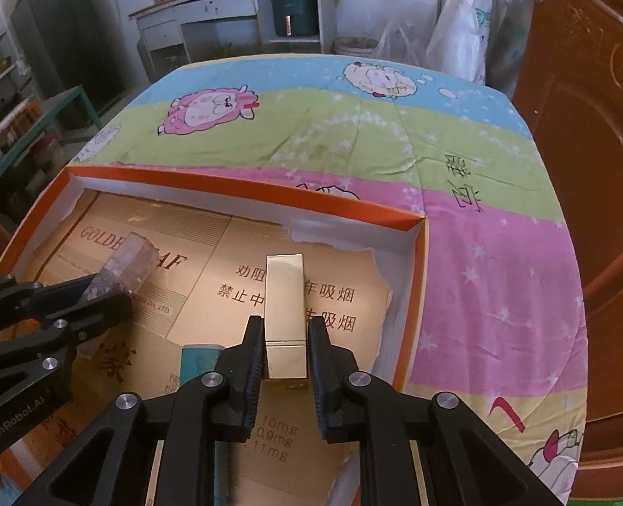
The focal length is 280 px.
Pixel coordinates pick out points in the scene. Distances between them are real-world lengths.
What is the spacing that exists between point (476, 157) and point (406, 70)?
0.19 metres

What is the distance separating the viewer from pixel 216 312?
0.14 m

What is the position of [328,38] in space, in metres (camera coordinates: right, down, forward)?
(0.117, -1.159, 1.217)

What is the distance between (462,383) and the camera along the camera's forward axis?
0.12 m

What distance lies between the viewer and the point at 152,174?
0.535 ft

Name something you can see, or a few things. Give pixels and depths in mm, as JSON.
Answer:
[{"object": "cartoon-sheep cloth", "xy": [386, 138], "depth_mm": 218}, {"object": "gold rectangular case", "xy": [285, 304], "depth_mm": 121}]

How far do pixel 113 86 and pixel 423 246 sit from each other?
291.5 cm

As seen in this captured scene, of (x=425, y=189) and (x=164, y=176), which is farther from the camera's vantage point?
(x=425, y=189)

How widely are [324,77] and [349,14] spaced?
1.57 metres

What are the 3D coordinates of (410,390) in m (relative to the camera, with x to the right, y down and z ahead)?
(0.048, 0.065, 0.118)

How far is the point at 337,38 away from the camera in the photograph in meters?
1.33

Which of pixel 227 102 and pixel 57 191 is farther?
pixel 227 102

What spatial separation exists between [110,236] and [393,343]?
19.6cm

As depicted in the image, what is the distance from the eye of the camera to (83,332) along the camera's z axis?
9.9 centimetres

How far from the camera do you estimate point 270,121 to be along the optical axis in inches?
9.38

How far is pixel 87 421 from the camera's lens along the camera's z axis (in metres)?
0.10

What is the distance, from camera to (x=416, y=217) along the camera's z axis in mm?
129

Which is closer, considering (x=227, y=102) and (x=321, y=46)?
(x=227, y=102)
